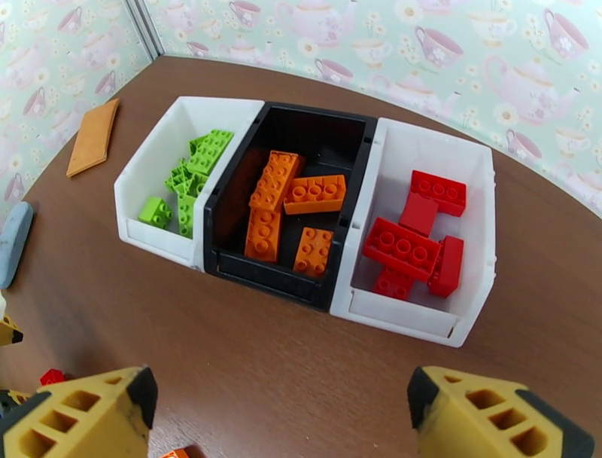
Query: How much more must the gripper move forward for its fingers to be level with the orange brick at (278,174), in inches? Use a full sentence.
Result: The axial distance from the jaws to the orange brick at (278,174) is 9.6in.
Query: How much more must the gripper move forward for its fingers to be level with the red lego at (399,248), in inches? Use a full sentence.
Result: The axial distance from the jaws to the red lego at (399,248) is 6.6in.
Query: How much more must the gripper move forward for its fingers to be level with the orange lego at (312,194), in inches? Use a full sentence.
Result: The axial distance from the jaws to the orange lego at (312,194) is 9.6in.
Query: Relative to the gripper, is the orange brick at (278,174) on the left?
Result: Yes
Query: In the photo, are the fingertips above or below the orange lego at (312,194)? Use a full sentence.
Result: In the photo, the fingertips are below the orange lego at (312,194).
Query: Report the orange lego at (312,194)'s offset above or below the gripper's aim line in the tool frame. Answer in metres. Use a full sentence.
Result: The TCP, moving up or down in gripper coordinates to center on the orange lego at (312,194), needs to go 0.028m down.
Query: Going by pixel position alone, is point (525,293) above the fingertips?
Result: Yes.
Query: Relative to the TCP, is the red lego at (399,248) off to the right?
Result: Yes
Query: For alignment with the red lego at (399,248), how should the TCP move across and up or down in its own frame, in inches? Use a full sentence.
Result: To center the red lego at (399,248) on the tool axis, the gripper moves 3.7in to the right and 1.9in down.
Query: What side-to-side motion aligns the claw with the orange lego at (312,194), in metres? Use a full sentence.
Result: Measured sideways from the fingers, the position of the orange lego at (312,194) is 0.021m to the right.
